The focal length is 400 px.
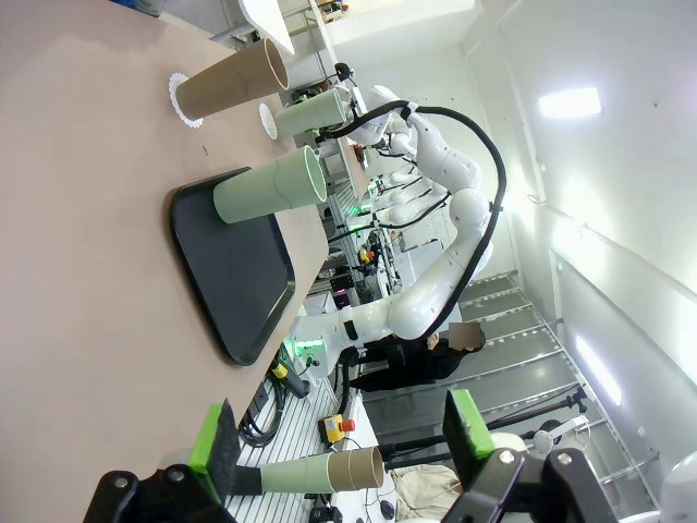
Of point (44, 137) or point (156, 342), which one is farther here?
point (156, 342)

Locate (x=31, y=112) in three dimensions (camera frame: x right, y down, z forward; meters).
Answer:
(-0.285, -0.137, 0.255)

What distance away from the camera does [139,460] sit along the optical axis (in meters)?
0.301

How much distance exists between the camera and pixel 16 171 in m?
0.239

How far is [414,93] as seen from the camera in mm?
5100

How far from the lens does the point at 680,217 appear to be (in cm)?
185.1

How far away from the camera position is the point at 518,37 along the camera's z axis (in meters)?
3.203

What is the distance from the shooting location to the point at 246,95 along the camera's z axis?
0.519 meters

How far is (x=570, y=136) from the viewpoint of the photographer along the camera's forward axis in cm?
302.9

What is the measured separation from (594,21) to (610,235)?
5.747 feet

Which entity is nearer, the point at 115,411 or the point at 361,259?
the point at 115,411

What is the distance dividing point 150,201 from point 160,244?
5.4cm

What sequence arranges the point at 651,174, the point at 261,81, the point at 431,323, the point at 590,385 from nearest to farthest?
the point at 261,81
the point at 431,323
the point at 651,174
the point at 590,385

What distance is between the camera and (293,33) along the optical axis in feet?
11.589

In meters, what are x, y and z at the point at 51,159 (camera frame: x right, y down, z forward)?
(-0.268, -0.096, 0.280)

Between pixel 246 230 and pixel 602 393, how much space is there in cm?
399.2

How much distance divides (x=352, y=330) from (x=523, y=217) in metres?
4.459

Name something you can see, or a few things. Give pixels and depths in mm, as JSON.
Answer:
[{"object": "coaster", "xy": [174, 94], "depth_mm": 519}]
